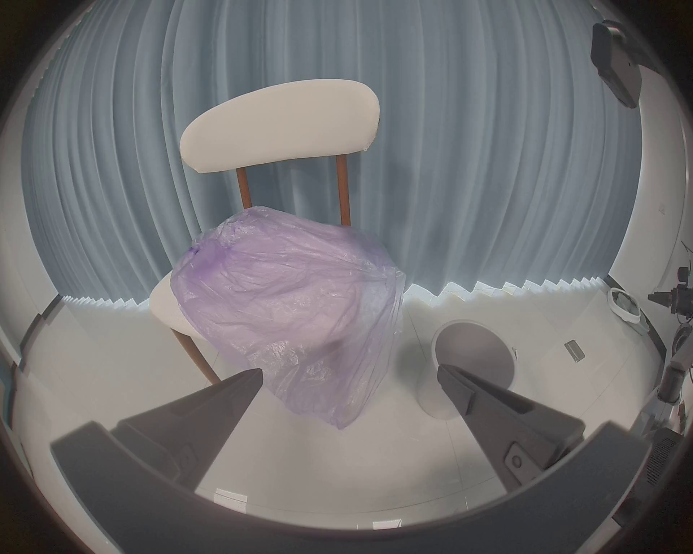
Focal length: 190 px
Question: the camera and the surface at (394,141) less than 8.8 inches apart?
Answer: no

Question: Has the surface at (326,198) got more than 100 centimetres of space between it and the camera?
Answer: no

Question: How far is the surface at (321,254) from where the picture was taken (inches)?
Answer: 12 inches

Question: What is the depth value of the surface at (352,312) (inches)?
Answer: 9 inches

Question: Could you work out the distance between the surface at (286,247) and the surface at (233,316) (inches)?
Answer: 6 inches

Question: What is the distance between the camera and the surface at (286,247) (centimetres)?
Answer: 32 centimetres

